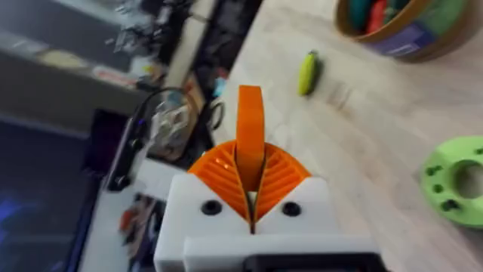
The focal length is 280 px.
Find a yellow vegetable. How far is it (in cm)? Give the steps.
Location: (307, 73)
Edge pixels: (305, 95), (314, 49)
Span in pixels = sqrt((314 - 305)^2 + (95 - 49)^2) = 47 px
Actual span: about 9.2 cm
Depth = focal length * actual span / span in pixels = 280 * 9.2 / 47 = 54.8 cm
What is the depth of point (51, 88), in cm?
273.4
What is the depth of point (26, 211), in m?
2.051
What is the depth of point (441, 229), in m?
0.289
